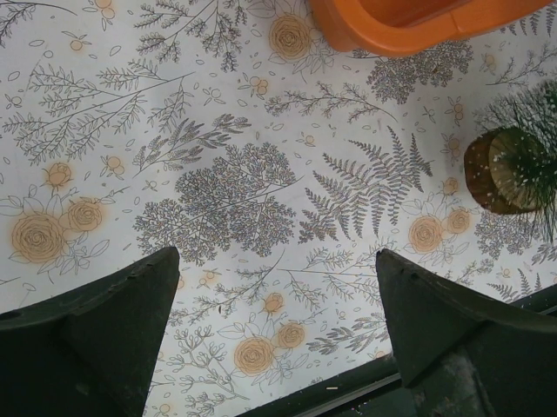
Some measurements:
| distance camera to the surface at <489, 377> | 6.9 centimetres |
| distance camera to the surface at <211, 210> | 31.0 centimetres |
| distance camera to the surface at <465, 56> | 34.3 centimetres |
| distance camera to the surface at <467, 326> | 7.6 centimetres |
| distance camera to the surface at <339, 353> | 35.1 centimetres |
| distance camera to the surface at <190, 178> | 30.3 centimetres |
